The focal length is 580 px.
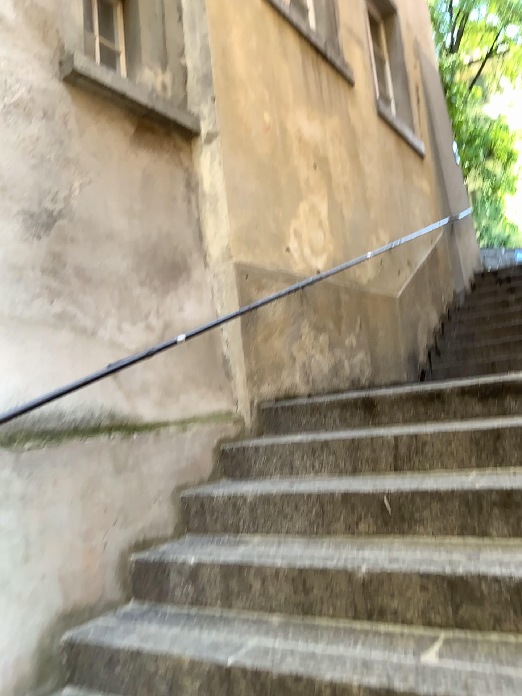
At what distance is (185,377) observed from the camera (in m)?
2.64

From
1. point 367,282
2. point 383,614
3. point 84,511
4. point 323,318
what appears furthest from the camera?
point 367,282

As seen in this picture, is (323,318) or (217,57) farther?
(323,318)

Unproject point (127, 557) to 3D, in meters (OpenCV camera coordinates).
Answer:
(-0.49, 0.77, 2.11)

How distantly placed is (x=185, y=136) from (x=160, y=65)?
40cm

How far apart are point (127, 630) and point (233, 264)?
181 centimetres

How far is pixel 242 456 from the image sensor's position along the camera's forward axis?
2562 millimetres

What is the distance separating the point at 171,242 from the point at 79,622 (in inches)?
68.1

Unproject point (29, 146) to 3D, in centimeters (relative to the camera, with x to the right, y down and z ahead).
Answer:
(-92, -79, 230)

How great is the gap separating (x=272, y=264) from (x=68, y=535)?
1.89 metres

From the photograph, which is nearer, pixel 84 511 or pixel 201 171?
pixel 84 511

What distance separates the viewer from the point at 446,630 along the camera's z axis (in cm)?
151

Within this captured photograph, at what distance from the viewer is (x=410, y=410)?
2504 millimetres

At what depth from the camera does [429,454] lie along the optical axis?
218cm

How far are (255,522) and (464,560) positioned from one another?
0.82 meters

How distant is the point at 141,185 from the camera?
9.18ft

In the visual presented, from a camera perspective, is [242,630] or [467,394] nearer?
[242,630]

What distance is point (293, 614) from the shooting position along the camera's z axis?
1.74m

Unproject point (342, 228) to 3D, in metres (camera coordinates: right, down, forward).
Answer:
(0.59, -0.87, 4.27)

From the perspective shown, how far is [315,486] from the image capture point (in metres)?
2.09

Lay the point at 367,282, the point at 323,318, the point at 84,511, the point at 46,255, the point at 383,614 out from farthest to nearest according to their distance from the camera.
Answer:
the point at 367,282, the point at 323,318, the point at 46,255, the point at 84,511, the point at 383,614

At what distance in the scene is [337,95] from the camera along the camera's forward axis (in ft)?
15.2

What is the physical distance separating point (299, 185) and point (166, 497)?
228 centimetres
